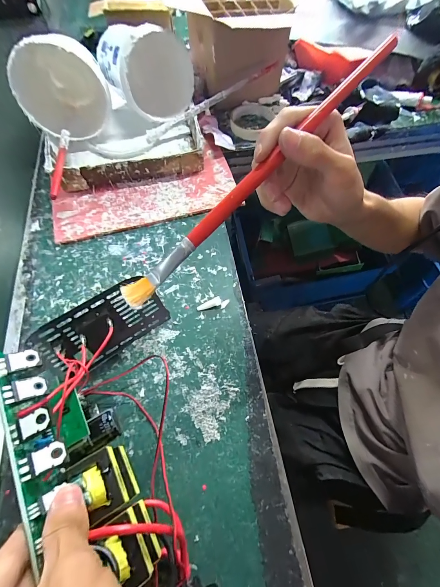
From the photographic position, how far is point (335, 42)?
1.703ft

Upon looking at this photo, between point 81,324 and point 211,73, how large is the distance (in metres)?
0.503

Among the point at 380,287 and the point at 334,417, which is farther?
the point at 380,287

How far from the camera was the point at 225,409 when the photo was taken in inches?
11.87

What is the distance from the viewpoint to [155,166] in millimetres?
438

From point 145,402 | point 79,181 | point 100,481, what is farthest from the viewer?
point 79,181

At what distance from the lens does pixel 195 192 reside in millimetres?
442

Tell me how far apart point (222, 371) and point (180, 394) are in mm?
52

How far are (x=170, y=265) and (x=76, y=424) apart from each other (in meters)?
0.147

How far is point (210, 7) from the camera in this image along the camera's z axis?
1.437ft

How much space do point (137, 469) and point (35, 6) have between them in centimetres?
107.3

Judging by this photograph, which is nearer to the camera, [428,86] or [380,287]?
[428,86]

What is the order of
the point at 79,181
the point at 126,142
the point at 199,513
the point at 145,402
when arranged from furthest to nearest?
the point at 126,142, the point at 79,181, the point at 145,402, the point at 199,513

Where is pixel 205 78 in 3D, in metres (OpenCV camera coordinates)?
(-0.025, -0.407, 0.515)

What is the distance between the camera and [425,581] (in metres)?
0.764

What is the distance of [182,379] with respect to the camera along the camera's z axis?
12.51 inches

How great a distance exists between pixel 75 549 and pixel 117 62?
1.840 ft

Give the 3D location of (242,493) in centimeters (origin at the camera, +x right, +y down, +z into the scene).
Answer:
(2.3, 19.6, 26.9)

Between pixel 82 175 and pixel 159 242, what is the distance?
0.510ft

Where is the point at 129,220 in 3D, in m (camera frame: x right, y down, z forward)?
(-0.131, -0.108, 0.417)

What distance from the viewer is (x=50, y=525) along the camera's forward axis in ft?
0.516

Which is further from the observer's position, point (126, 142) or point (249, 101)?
point (249, 101)

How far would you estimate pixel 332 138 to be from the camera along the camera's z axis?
19.9cm
